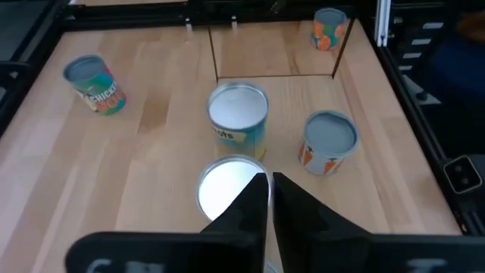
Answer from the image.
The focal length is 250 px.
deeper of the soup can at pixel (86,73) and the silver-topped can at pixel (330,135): soup can
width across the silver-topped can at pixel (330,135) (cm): 5.8
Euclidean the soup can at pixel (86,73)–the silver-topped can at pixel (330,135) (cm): 39.2
